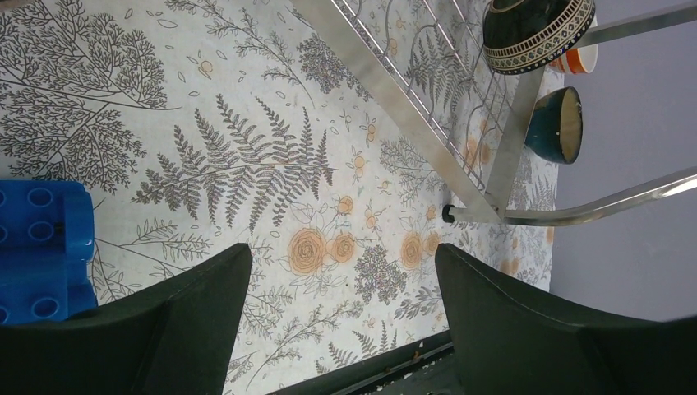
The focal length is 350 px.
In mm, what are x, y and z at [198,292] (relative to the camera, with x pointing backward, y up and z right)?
(-94, -24, -41)

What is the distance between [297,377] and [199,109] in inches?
8.97

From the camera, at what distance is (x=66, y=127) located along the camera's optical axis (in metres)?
0.187

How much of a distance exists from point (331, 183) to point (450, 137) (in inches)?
8.03

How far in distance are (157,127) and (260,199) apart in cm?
8.5

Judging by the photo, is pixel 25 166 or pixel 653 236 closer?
pixel 25 166

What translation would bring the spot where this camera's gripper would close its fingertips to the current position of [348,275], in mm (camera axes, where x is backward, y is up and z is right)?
(-186, -51, 0)

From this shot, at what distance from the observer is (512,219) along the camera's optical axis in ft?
1.265

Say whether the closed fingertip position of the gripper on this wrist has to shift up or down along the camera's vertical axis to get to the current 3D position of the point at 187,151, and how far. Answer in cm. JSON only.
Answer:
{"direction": "up", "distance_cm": 5.2}

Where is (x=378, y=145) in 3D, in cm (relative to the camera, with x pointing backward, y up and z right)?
(-35.5, 5.6, 2.8)

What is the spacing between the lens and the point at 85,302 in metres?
0.177

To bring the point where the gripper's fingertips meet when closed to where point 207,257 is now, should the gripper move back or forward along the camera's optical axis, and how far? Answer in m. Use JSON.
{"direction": "forward", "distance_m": 0.093}

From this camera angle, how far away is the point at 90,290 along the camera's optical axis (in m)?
0.181

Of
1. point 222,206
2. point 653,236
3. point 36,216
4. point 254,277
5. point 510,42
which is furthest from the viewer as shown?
point 653,236

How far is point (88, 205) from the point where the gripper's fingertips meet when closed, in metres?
0.132

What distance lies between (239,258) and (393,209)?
262 mm

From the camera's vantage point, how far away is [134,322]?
0.219ft

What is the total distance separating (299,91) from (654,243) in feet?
2.480

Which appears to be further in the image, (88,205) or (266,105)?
(266,105)

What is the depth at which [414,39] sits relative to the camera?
387 mm

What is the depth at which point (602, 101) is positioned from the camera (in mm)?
736

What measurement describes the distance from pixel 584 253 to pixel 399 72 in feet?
2.120

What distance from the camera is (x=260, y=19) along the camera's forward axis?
0.261m

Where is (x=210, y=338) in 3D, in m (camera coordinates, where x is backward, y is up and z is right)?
(-0.102, -0.040, -0.041)

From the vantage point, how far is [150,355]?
71 mm

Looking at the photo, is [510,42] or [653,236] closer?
[510,42]

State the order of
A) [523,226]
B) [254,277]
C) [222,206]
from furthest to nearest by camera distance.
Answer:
[523,226]
[254,277]
[222,206]
